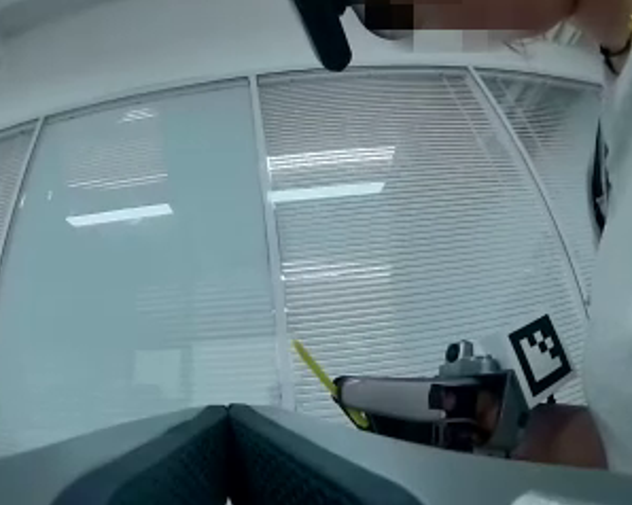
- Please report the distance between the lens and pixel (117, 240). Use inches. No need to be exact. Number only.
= 39
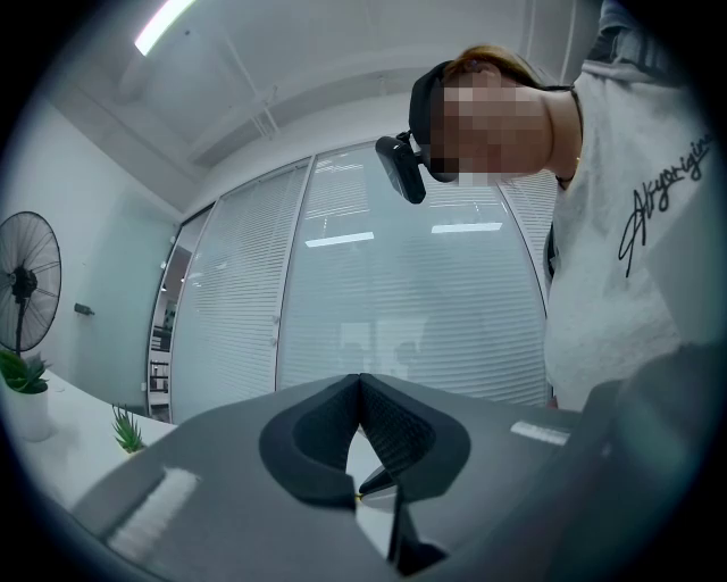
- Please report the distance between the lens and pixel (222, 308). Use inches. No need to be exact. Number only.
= 32
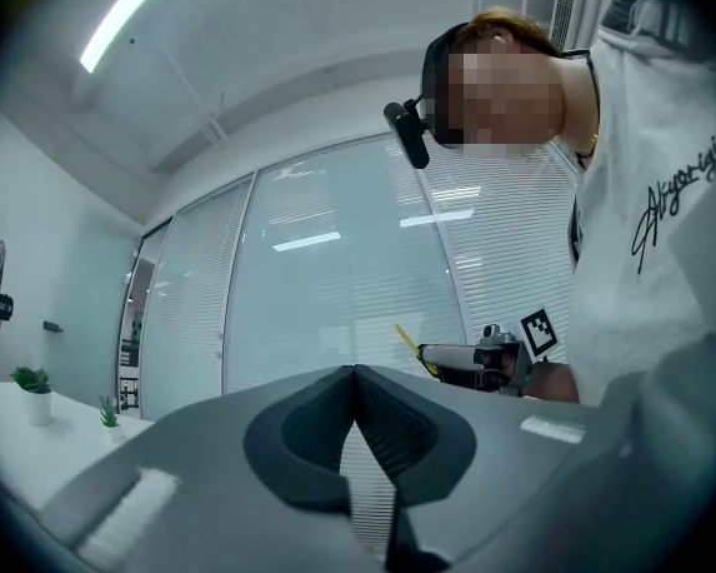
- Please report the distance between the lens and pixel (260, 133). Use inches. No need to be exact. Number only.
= 55
